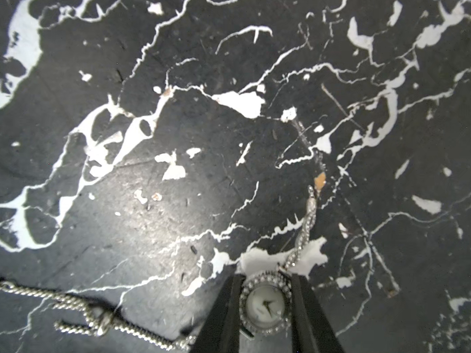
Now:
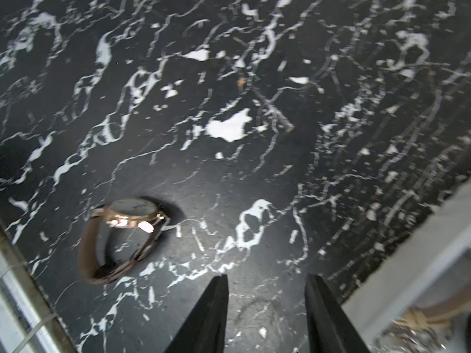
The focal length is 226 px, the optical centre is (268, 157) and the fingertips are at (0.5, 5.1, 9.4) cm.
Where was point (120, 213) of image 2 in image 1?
out of view
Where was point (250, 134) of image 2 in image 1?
[321, 289]
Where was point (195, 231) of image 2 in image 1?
out of view
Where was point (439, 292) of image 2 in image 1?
out of view
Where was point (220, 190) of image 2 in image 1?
out of view
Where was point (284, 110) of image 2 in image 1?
[389, 257]
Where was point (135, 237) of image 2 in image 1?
out of view
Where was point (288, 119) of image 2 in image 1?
[393, 274]
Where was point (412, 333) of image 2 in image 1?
out of view
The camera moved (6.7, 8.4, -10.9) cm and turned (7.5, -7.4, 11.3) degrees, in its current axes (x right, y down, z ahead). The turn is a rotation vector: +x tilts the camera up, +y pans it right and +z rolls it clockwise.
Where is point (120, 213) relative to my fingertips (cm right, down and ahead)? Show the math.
Same point in image 1: out of view, so can't triangulate
Estimated depth ≈ 17.1 cm
Right of the camera ≈ -11.2 cm
Down from the camera ≈ 4.0 cm
Offset = (right, down, depth) - fingertips = (-11.2, 4.0, 17.1) - (0.5, 5.1, 9.4) = (-11.7, -1.1, 7.7) cm
Between the fingers? no
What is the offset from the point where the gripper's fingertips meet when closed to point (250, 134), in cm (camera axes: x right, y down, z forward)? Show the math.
Same point in image 1: (321, 289)
Lens distortion: small
Without the rotation = (321, 289) rotated by (-7.5, 7.4, -11.3) degrees = (392, 322)
Disparity in y = 322 - 134 = 188 px
Pixels from centre = 322 - 157 = 165 px
Depth = (focal length · move down - pixels from centre · move ahead) / disparity = (226 · 8.4 - 165 · (-10.9)) / 188 = (1898.4 - (-1798.5)) / 188 = 3696.9 / 188 = 19.7 cm
Right of the camera = (x - centre x) · depth / focal length = (250 - 268) · 19.7 / 226 = -1.6 cm
Down from the camera = (y - centre y) · depth / focal length = (134 - 157) · 19.7 / 226 = -2.0 cm
Offset = (right, down, depth) - fingertips = (-1.6, -2.0, 19.7) - (0.5, 5.1, 9.4) = (-2.1, -7.1, 10.3) cm
Between the fingers? no
